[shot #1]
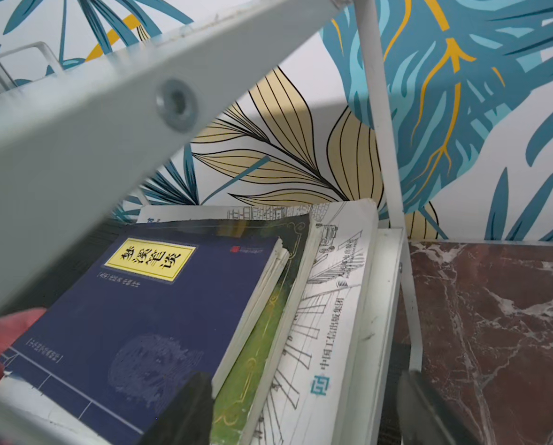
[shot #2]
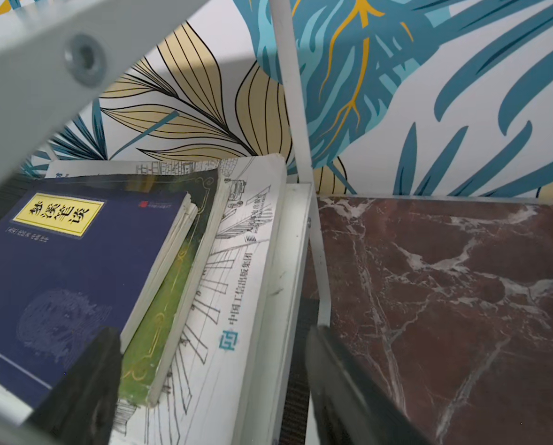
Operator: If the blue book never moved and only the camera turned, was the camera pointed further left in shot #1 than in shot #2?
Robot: yes
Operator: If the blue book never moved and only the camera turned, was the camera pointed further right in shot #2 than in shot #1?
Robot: yes
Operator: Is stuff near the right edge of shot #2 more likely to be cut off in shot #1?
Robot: yes
